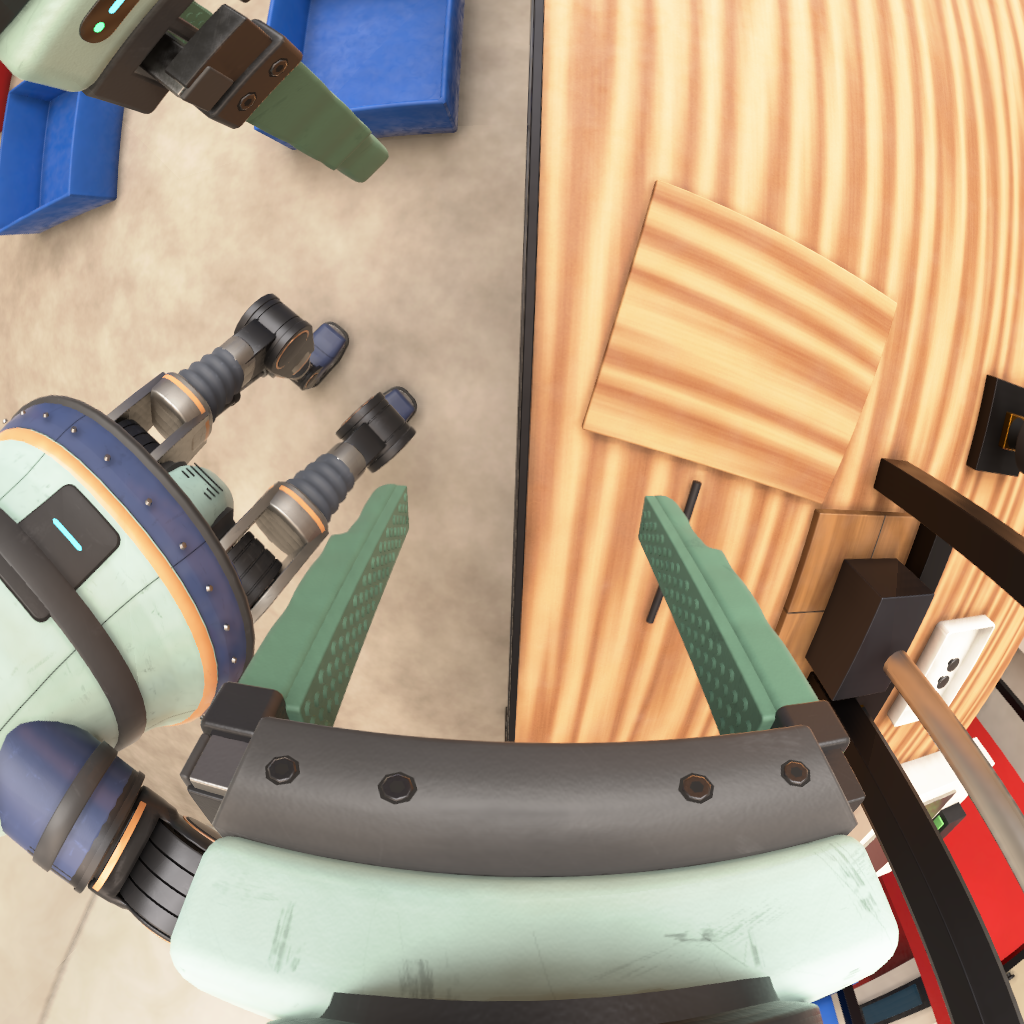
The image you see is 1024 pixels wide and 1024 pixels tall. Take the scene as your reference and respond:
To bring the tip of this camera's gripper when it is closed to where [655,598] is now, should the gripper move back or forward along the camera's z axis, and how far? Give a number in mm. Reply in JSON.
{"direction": "forward", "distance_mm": 376}

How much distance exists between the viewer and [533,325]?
16.47 inches

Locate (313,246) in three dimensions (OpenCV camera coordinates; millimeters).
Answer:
(-520, -696, 1092)

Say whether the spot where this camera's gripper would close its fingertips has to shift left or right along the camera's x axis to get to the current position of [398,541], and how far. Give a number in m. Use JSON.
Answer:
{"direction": "left", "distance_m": 0.041}

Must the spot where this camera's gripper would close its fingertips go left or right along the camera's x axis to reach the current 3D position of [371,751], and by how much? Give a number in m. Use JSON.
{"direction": "left", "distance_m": 0.023}

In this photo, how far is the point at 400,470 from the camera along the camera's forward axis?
4.467 ft

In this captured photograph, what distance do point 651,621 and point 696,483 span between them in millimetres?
176

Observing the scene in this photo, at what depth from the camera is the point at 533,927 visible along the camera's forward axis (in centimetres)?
3.6

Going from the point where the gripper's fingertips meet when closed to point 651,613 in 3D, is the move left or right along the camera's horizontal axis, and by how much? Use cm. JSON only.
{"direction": "right", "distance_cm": 15.8}

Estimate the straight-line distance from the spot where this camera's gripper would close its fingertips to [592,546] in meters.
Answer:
0.367

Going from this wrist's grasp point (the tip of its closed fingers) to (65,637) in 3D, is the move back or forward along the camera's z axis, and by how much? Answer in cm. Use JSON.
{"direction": "forward", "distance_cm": 6.9}

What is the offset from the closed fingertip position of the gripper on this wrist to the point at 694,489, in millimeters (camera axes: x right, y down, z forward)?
(183, -23, 316)

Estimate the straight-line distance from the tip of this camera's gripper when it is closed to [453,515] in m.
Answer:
1.264

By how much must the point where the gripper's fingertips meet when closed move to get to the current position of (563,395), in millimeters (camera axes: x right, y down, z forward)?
(44, -110, 287)

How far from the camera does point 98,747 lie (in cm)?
23.0

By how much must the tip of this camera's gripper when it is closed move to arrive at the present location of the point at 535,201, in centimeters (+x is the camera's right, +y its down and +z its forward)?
(1.6, -27.0, 20.1)

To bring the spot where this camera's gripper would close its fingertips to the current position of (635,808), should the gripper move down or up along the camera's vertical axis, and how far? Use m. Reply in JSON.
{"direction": "down", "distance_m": 0.035}

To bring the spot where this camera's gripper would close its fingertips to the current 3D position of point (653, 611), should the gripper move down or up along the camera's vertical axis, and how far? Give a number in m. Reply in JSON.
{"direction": "down", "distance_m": 0.116}
